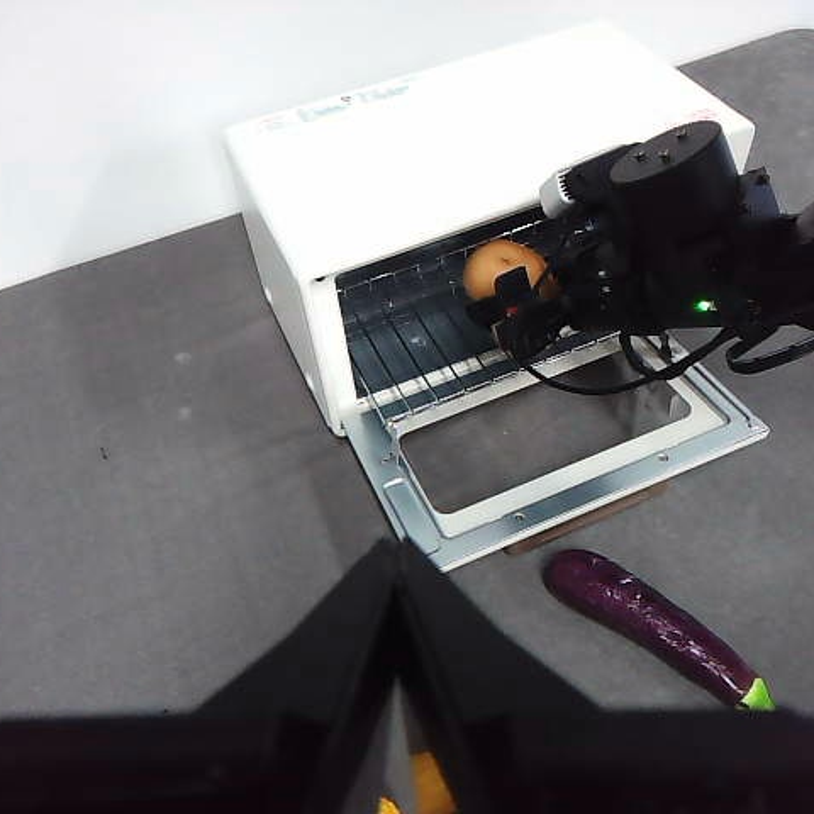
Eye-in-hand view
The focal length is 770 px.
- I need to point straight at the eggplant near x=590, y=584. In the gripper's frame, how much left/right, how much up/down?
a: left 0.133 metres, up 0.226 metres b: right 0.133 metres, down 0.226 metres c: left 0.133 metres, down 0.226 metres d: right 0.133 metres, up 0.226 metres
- b: right 0.133 metres, down 0.226 metres
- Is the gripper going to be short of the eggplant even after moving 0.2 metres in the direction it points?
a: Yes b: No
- a: Yes
